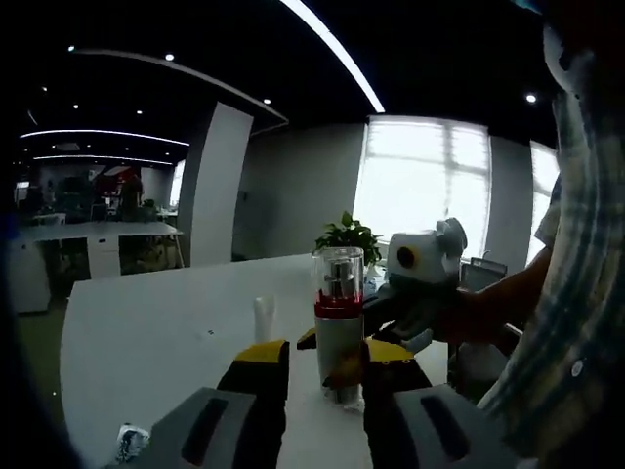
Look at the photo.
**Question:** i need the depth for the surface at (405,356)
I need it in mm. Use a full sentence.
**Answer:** The surface at (405,356) has a depth from the camera of 86 millimetres.

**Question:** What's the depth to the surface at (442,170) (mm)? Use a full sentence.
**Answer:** The surface at (442,170) appears at a camera distance of 2091 millimetres.

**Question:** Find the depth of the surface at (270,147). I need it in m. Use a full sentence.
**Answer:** In camera coordinates, the surface at (270,147) has a depth of 3.279 metres.

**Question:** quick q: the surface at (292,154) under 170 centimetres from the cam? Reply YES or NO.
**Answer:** NO

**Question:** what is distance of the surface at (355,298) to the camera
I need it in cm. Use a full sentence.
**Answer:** The distance between the lens and the surface at (355,298) is 14.9 centimetres.

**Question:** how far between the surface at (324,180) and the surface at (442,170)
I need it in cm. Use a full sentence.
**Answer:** The surface at (324,180) and the surface at (442,170) sit about 161.7 centimetres from each other.

